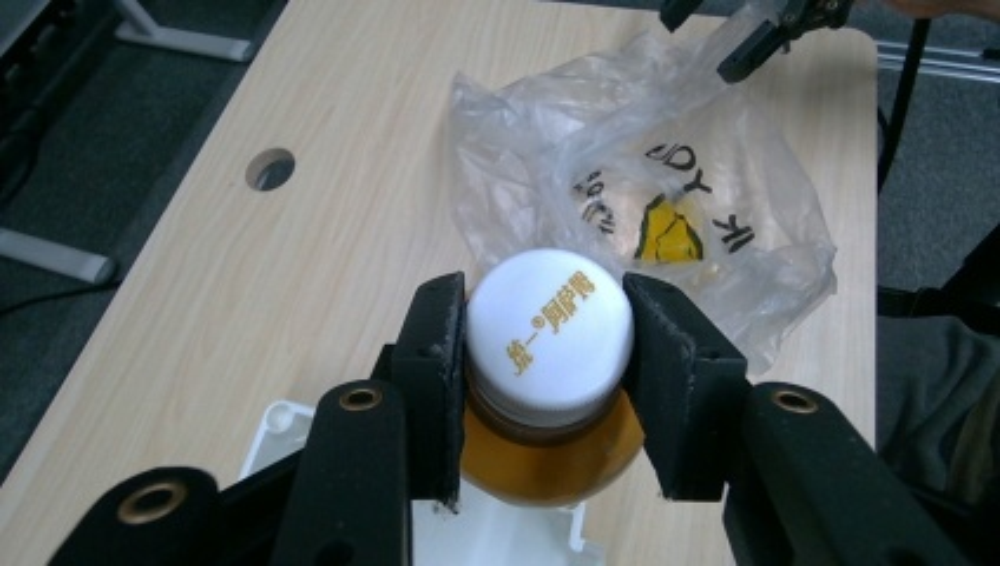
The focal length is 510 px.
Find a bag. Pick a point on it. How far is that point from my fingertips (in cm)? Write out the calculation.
Where the fingertips would meet: pixel (543, 316), depth ≈ 11.4 cm
Bag: pixel (626, 166), depth ≈ 41.4 cm
Ahead = object depth - fingertip depth = 41.4 - 11.4 = 30.0 cm
Right of the fingertips ≈ 9.2 cm
Down from the fingertips ≈ -10.2 cm
Straight-line distance = √(ahead² + right² + down²) = √(30.0² + 9.2² + (-10.2)²) = 33.0 cm
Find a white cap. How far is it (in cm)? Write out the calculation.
Pixel: (550, 312)
Edge pixels: (549, 251), (549, 425)
Size in the image = 425 - 251 = 174 px
True size ≈ 3.1 cm
Depth = focal length × true size / size in the image = 510 × 3.1 / 174 = 9.1 cm
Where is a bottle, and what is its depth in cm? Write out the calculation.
Pixel: (553, 430)
Edge pixels: (553, 251), (553, 505)
Size in the image = 505 - 251 = 254 px
True size ≈ 5.0 cm
Depth = focal length × true size / size in the image = 510 × 5.0 / 254 = 10.0 cm
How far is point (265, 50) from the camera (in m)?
0.547
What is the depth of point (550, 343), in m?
0.088
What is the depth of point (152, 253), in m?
0.460
